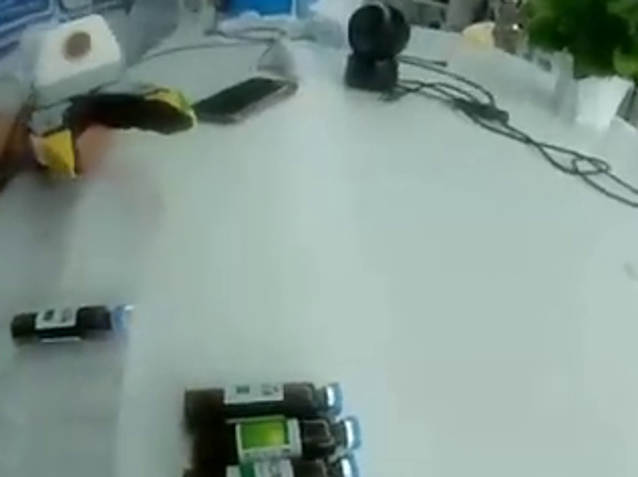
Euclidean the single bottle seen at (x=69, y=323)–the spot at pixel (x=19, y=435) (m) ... 0.064
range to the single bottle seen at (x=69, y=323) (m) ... 0.188
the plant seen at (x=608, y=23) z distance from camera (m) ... 0.544
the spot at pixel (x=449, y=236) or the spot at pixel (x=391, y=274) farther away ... spot at pixel (x=449, y=236)
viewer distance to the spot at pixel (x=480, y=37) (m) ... 1.394
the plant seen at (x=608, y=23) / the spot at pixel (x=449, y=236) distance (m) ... 0.595
